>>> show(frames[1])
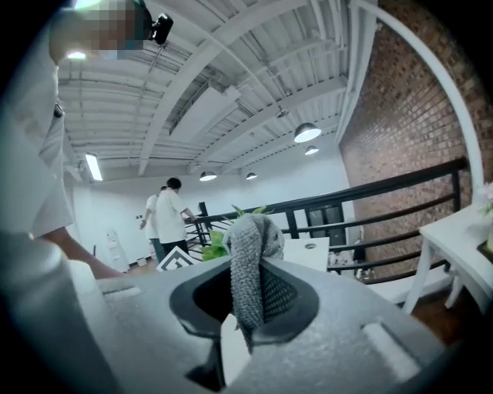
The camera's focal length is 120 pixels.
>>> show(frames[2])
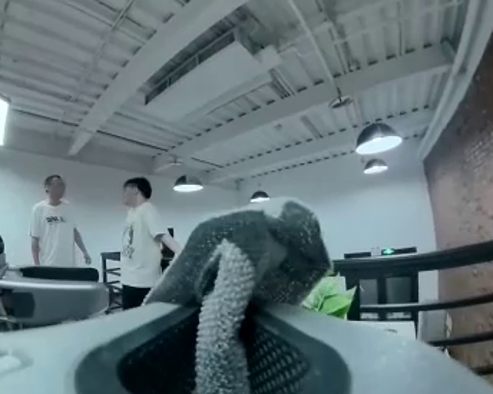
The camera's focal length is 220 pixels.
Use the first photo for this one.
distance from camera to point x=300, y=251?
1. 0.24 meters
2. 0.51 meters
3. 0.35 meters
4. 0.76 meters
2
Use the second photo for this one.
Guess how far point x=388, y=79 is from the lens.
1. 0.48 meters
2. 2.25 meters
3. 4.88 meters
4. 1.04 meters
2
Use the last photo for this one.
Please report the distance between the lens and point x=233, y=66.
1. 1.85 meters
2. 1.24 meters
1
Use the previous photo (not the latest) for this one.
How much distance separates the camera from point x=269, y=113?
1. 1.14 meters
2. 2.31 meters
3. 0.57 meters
2
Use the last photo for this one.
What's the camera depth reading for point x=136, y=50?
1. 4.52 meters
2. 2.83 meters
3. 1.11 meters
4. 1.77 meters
4
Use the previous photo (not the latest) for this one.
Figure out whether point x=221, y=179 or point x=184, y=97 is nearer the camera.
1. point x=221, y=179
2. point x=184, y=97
2
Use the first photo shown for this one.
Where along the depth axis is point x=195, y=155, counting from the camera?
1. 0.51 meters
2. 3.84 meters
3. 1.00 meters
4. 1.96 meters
2
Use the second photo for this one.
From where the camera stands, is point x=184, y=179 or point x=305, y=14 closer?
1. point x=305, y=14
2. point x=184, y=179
1
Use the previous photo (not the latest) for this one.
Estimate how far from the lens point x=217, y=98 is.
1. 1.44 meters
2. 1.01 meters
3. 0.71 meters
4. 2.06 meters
1
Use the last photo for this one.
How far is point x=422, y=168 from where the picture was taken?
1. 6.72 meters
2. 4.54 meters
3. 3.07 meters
2
